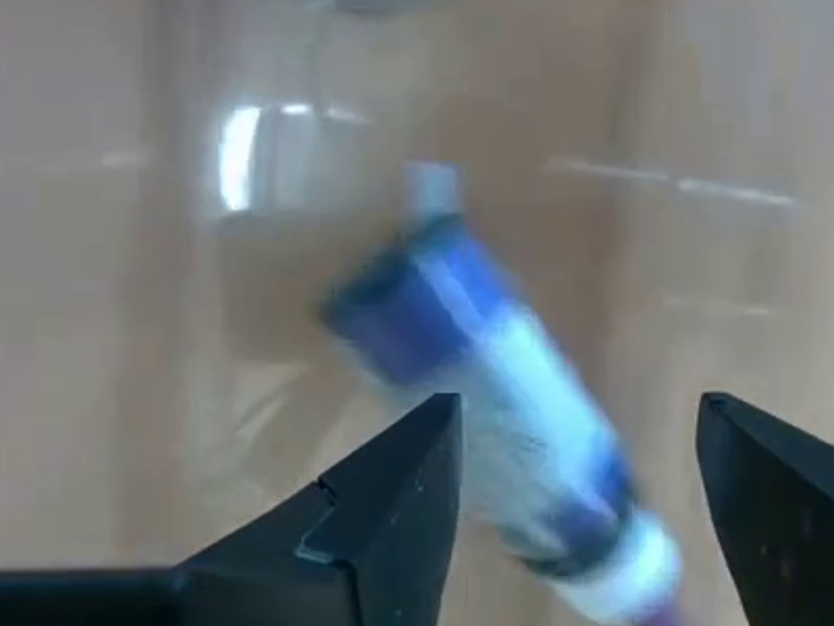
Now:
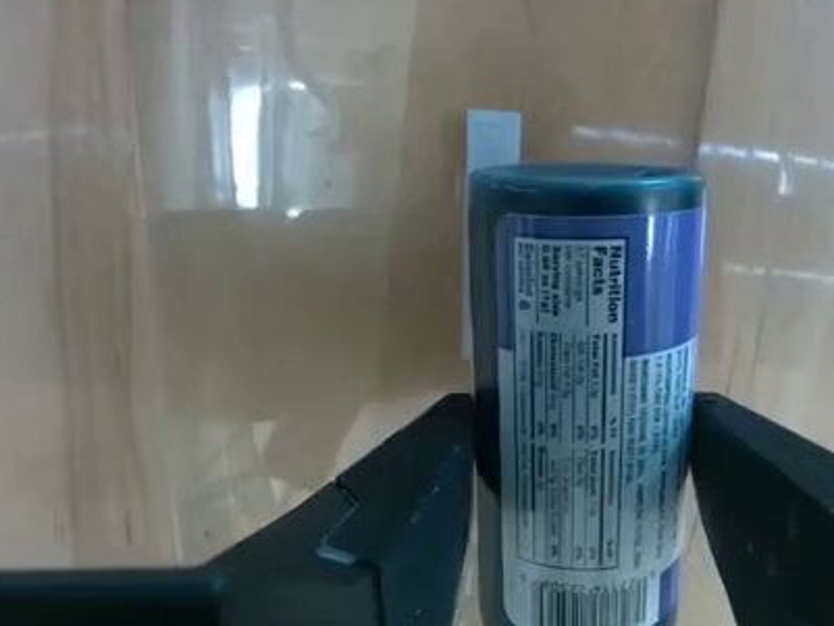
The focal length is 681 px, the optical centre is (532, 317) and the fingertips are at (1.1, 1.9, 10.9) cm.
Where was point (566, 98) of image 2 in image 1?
[511, 149]
